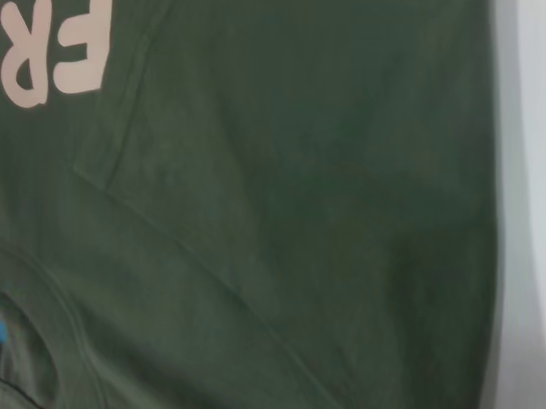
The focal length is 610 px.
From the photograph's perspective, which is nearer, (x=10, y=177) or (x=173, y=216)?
(x=173, y=216)

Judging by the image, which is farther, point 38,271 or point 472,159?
point 38,271

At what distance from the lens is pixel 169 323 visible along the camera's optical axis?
243mm

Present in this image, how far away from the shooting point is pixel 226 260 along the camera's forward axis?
0.229 m

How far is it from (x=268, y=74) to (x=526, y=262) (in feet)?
0.354

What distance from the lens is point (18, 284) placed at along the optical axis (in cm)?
29.6

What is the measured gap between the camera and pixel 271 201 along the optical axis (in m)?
0.218

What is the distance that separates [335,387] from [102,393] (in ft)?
0.364

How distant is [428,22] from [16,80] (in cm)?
19.9

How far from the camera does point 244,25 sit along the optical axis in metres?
0.226

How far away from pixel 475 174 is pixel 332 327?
2.73 inches

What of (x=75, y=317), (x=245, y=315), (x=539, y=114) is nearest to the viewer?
(x=539, y=114)

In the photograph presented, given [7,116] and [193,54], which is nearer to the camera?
[193,54]

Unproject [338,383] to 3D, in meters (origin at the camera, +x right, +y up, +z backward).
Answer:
(0.022, -0.061, -0.206)

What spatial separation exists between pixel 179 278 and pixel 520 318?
126 mm

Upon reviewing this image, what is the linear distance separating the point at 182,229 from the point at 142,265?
0.026m

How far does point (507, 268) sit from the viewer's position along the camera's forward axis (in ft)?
0.602

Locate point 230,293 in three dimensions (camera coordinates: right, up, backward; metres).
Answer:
(-0.016, -0.033, -0.229)

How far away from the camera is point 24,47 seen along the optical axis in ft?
0.953

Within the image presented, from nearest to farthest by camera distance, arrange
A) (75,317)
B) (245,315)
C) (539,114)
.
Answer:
(539,114)
(245,315)
(75,317)

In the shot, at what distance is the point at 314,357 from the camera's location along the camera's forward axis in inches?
8.30

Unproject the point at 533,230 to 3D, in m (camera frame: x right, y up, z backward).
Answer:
(0.077, -0.008, -0.179)

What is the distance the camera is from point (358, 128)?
0.203 meters
